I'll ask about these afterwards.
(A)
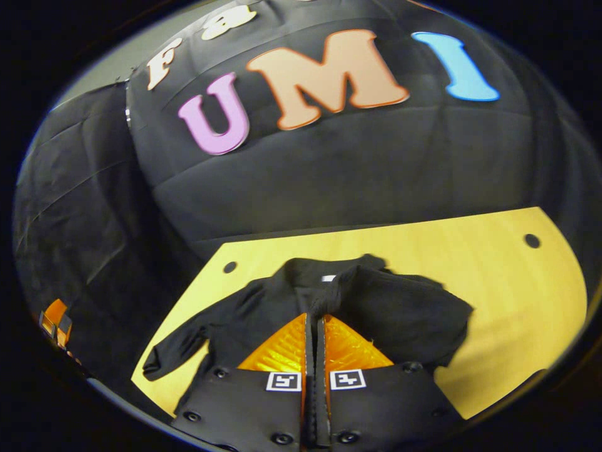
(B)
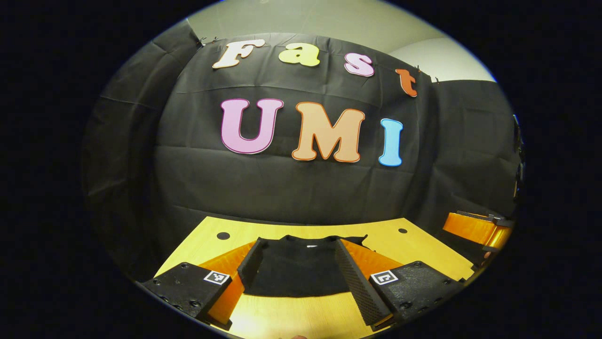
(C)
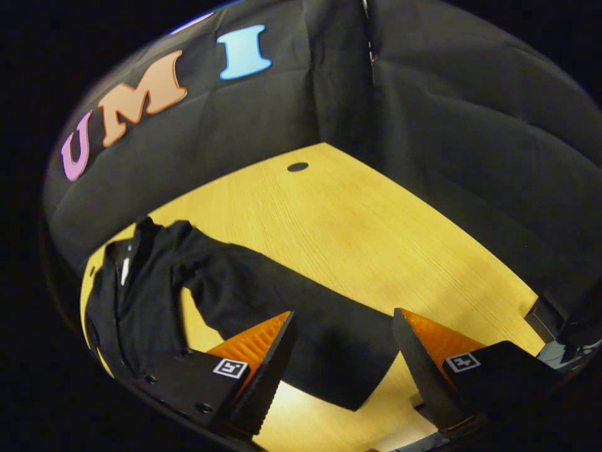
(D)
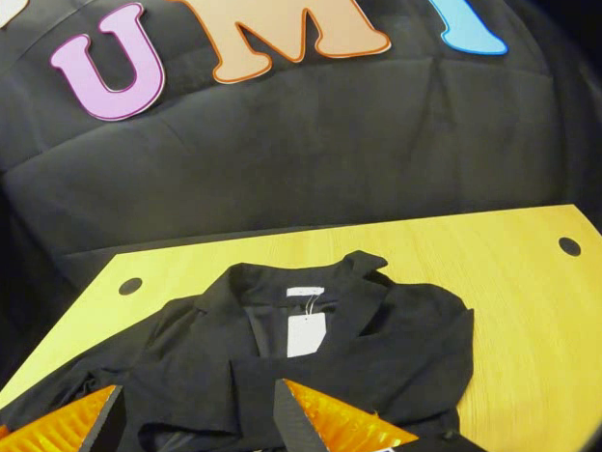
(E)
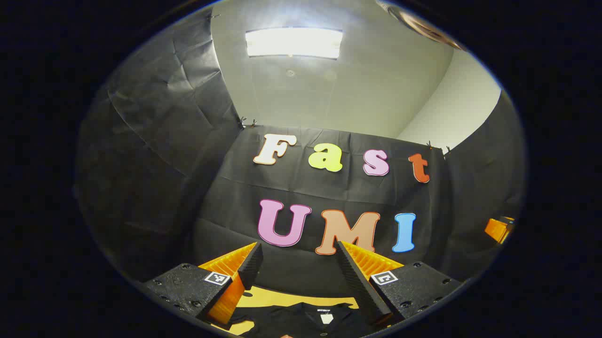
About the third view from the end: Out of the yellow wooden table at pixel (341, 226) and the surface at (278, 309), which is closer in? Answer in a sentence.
The surface at (278, 309) is in front.

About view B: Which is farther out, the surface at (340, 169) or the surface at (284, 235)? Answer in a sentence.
That would be the surface at (340, 169).

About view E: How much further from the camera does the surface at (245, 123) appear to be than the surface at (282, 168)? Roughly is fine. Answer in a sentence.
That's about 430 millimeters.

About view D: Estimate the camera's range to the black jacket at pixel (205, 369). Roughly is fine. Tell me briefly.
About 306 millimeters from the camera.

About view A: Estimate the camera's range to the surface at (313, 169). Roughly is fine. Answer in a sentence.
The camera is 569 millimeters from the surface at (313, 169).

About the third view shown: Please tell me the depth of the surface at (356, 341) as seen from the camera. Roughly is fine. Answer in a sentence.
That's 156 millimeters.

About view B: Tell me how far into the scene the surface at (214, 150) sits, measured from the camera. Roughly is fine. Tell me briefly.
About 607 millimeters.

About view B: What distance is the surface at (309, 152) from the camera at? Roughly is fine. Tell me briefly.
Somewhere near 650 millimeters.

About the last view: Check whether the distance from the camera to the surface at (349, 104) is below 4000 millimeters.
Yes

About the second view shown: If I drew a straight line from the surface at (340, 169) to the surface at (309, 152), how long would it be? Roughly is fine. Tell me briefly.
Looks like 170 millimeters.

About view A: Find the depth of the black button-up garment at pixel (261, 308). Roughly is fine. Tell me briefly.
Looks like 391 millimeters.

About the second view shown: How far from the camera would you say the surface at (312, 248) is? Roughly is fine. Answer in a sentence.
The camera is 436 millimeters from the surface at (312, 248).

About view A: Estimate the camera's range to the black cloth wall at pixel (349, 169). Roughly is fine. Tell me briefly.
Looks like 539 millimeters.

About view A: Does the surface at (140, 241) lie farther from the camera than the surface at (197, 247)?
No

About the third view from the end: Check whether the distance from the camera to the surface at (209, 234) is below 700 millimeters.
Yes

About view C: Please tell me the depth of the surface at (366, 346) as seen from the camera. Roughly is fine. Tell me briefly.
Maybe 149 millimeters.

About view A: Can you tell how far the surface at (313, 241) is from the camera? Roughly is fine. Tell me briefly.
Somewhere near 566 millimeters.

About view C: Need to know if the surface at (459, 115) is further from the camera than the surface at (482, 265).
Yes

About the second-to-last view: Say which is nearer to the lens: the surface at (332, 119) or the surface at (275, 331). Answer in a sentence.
The surface at (275, 331) is in front.

